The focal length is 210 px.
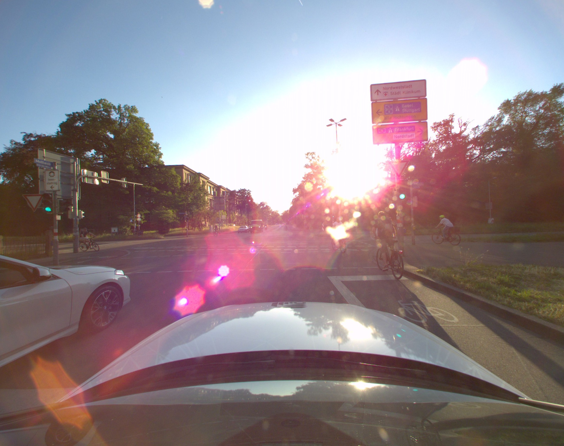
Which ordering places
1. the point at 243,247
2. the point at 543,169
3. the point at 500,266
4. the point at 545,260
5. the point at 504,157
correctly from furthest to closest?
1. the point at 504,157
2. the point at 543,169
3. the point at 243,247
4. the point at 545,260
5. the point at 500,266

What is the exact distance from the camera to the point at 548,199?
3669cm

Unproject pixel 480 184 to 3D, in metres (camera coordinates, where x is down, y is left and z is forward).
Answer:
(-6.48, -34.58, 37.46)

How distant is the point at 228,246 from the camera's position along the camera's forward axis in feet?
47.9

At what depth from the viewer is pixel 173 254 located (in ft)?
39.0

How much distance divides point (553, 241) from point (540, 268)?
9.75 metres

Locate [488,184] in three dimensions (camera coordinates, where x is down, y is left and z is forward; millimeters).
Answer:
(-6039, -33624, 35011)

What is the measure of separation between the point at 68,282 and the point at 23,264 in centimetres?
48

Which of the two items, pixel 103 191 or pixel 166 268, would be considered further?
pixel 103 191

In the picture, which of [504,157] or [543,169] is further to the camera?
[504,157]

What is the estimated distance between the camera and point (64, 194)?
46.6 ft

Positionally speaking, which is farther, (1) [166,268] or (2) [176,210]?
(2) [176,210]

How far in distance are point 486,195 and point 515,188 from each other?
349 centimetres

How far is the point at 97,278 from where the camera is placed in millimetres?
3083

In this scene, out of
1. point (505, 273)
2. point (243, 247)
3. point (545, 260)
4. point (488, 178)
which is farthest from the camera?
point (488, 178)

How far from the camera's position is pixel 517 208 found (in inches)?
1428

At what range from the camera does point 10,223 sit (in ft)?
137

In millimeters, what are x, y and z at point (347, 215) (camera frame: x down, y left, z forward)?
(-1285, -12129, 41671)

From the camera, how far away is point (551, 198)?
1423 inches

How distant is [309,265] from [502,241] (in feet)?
39.7

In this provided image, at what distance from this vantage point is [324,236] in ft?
71.2

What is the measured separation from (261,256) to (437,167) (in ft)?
127

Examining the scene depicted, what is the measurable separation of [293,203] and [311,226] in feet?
28.5
